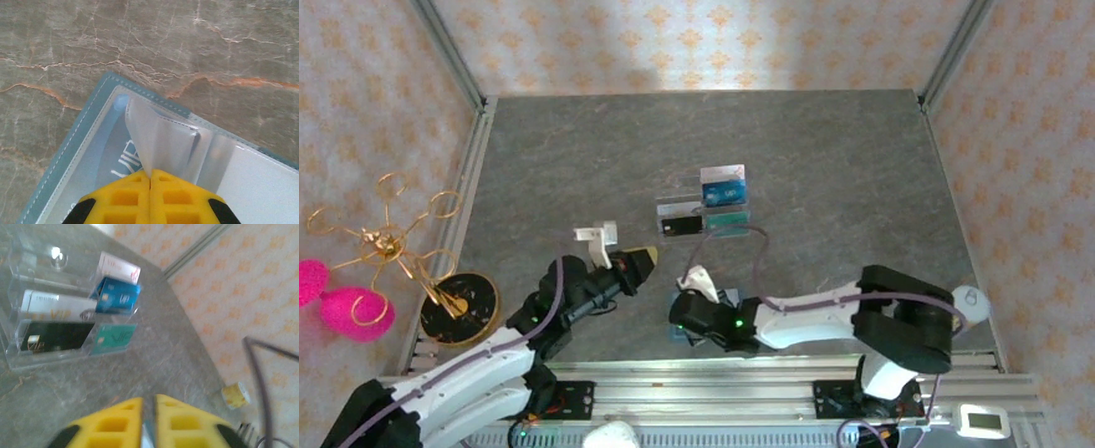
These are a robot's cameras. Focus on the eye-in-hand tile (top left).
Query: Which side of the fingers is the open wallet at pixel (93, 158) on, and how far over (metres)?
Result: 0.034 metres left.
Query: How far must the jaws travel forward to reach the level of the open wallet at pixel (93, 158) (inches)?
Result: 0.6 inches.
